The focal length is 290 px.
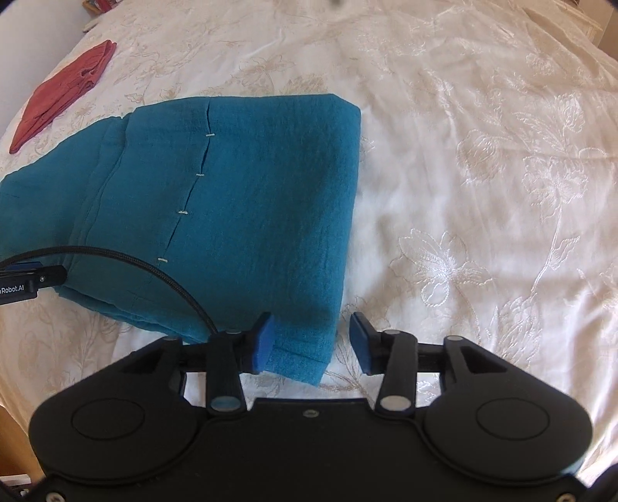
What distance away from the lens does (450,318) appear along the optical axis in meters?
0.185

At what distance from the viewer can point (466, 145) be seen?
0.757 ft

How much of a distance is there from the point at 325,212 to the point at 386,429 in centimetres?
16.6

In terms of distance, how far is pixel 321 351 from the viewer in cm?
17.7

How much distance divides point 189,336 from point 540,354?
26.5 cm

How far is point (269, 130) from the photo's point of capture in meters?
0.235

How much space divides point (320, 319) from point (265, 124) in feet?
0.562

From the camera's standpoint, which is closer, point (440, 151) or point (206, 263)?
point (206, 263)

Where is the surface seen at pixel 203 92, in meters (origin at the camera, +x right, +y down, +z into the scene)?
(-0.132, -0.197, 0.295)

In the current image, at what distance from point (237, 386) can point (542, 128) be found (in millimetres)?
365

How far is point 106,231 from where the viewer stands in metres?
0.226

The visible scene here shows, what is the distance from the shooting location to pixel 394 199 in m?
0.223

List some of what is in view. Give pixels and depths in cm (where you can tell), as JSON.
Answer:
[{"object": "black cable", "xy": [128, 259]}, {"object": "cream embroidered bedspread", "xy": [483, 193], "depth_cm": 21.5}, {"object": "folded panel", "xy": [270, 201], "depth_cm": 22.0}]

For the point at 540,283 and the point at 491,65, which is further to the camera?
the point at 491,65

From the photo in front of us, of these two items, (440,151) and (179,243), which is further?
(440,151)

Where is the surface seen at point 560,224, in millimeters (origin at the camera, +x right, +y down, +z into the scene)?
(230, -28, 194)

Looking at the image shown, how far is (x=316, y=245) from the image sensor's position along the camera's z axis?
194mm

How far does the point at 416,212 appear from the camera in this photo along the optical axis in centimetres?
21.8
